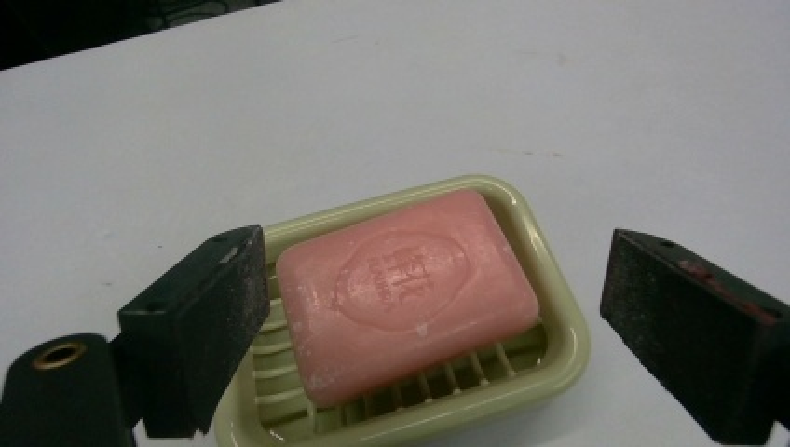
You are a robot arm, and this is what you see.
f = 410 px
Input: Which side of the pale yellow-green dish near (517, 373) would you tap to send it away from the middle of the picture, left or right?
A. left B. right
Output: A. left
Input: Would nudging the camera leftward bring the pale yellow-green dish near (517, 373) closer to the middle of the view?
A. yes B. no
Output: B. no
